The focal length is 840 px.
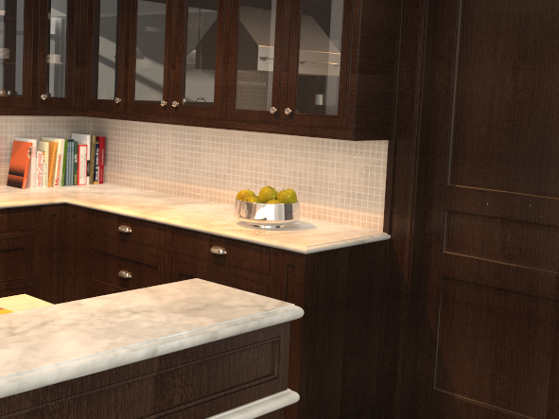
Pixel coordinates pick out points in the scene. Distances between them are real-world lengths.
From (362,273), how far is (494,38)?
1179 millimetres

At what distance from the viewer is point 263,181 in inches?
173

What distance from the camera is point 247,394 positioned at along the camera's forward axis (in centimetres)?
170

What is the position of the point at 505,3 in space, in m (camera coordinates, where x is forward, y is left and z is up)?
(3.55, -0.96, 0.88)

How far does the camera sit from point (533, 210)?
11.6 feet

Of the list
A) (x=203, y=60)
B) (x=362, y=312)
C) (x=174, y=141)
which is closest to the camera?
(x=362, y=312)

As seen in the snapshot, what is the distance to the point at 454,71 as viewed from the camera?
372cm

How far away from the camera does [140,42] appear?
4.51m

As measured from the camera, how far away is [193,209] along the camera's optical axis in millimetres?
4321

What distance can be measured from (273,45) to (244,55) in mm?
190

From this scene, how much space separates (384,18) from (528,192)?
975 mm

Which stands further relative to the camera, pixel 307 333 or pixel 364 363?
pixel 364 363

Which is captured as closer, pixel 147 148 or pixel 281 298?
pixel 281 298

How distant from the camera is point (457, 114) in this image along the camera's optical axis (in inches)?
147

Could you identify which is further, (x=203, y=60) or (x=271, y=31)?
(x=203, y=60)

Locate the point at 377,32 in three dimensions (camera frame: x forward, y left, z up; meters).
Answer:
(3.66, -0.43, 0.78)

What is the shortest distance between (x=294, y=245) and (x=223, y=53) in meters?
1.16

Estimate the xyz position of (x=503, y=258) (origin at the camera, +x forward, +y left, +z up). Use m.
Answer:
(3.65, -0.96, -0.21)

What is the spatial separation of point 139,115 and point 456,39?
179 centimetres

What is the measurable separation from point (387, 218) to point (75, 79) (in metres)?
2.10

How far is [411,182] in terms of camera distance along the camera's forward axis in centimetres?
380

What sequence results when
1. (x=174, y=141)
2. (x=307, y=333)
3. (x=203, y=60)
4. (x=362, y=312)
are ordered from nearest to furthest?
1. (x=307, y=333)
2. (x=362, y=312)
3. (x=203, y=60)
4. (x=174, y=141)

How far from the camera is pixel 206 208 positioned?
4378 millimetres
